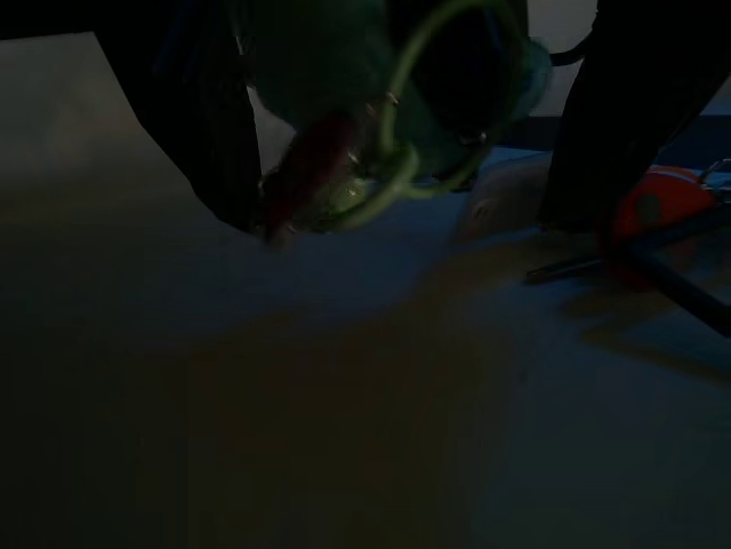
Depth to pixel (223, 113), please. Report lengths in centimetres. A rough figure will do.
~8 centimeters
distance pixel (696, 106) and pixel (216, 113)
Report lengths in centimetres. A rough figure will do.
~8 centimeters
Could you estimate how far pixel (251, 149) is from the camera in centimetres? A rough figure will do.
~9 centimeters
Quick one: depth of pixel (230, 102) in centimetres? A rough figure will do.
~8 centimeters
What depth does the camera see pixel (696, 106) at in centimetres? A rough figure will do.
~7 centimeters
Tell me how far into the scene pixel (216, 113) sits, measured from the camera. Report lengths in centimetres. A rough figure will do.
~8 centimeters
